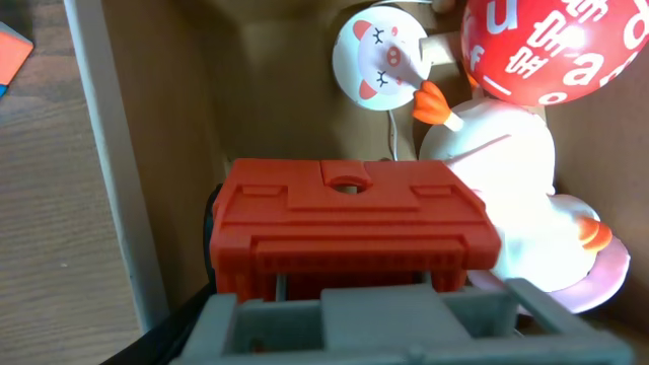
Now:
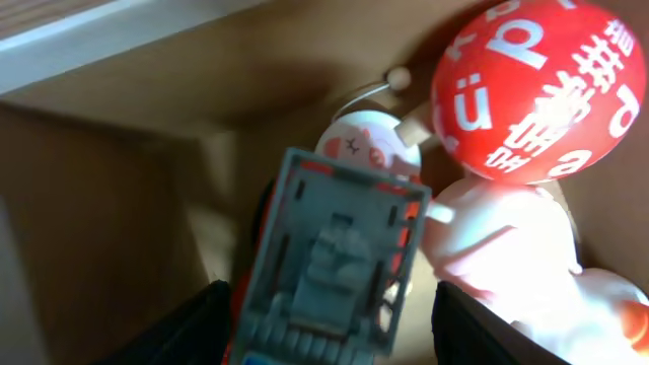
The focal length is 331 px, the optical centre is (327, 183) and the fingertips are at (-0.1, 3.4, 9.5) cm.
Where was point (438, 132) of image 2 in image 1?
[463, 47]
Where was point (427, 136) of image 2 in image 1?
[448, 56]
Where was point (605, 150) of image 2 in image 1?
[617, 64]
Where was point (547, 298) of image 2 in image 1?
[524, 203]
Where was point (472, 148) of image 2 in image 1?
[495, 53]
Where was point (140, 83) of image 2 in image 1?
out of view
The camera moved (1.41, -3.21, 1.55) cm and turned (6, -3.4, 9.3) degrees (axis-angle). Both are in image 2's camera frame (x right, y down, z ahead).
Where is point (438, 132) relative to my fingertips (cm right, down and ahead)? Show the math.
Match in image 1: (463, 47)
Lens distortion: small
With the camera's turn undone = (463, 47) rotated by (-6, 3.4, -9.3) degrees = (460, 62)
Disparity in y = 62 - 132 = -70 px
Pixels from centre = 62 - 183 = -121 px
Depth = (focal length * move down - pixels from centre * move ahead) / disparity = (331 * (-3.21) - (-121) * 1.55) / (-70) = (-1062.51 - (-187.55)) / (-70) = -874.96 / (-70) = 12.5 cm
Right of the camera = (x - centre x) * depth / focal length = (438 - 327) * 12.5 / 331 = 4.2 cm
Down from the camera = (y - centre y) * depth / focal length = (132 - 183) * 12.5 / 331 = -1.9 cm
Offset = (right, down, depth) - fingertips = (4.2, -1.9, 12.5) - (-0.1, 3.4, 9.5) = (4.3, -5.3, 3.0) cm
Between the fingers? no
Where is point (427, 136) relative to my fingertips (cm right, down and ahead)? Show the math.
Match in image 1: (448, 56)
Lens distortion: small
With the camera's turn undone = (448, 56) rotated by (-6, 3.4, -9.3) degrees = (447, 73)
Disparity in y = 73 - 136 = -63 px
Pixels from centre = 73 - 183 = -110 px
Depth = (focal length * move down - pixels from centre * move ahead) / disparity = (331 * (-3.21) - (-110) * 1.55) / (-63) = (-1062.51 - (-170.5)) / (-63) = -892.01 / (-63) = 14.2 cm
Right of the camera = (x - centre x) * depth / focal length = (427 - 327) * 14.2 / 331 = 4.3 cm
Down from the camera = (y - centre y) * depth / focal length = (136 - 183) * 14.2 / 331 = -2.0 cm
Offset = (right, down, depth) - fingertips = (4.3, -2.0, 14.2) - (-0.1, 3.4, 9.5) = (4.4, -5.4, 4.7) cm
Between the fingers? no
